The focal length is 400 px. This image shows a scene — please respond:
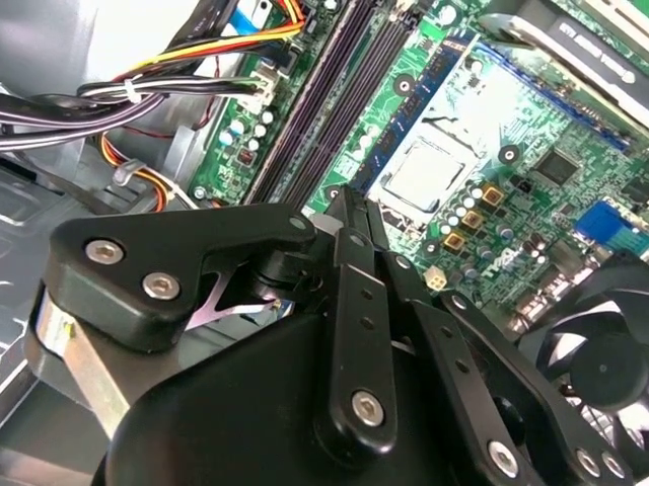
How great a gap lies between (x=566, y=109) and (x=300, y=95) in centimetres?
14.7

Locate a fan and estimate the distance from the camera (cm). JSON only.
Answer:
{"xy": [598, 366], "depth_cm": 18.7}

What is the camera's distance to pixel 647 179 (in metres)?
0.237

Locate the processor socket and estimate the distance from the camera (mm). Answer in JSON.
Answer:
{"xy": [425, 171], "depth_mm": 236}

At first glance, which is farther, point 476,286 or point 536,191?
point 476,286

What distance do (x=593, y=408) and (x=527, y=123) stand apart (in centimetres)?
15.0

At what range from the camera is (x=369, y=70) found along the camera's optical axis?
0.211 metres

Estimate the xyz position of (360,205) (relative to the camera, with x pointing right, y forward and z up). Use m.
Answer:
(0.015, 0.160, 0.014)

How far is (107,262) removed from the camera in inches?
2.86

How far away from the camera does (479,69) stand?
20.5cm

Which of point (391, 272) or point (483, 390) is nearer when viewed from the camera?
point (483, 390)

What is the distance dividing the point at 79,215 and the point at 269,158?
0.329ft

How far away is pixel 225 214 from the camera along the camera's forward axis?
0.105 m

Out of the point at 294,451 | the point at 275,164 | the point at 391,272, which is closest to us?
the point at 294,451

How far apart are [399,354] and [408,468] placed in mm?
29

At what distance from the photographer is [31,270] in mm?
155

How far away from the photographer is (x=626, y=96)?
15.0 cm

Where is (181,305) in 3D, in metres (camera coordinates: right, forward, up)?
(-0.026, 0.073, -0.012)

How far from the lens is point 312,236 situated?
118mm
